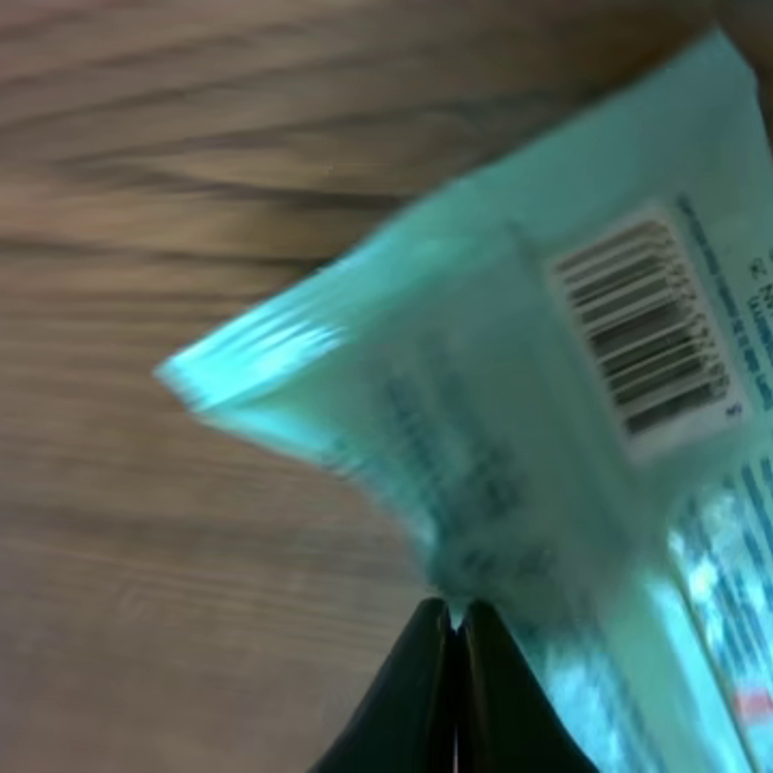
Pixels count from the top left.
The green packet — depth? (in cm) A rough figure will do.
10

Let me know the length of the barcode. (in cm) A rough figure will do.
3

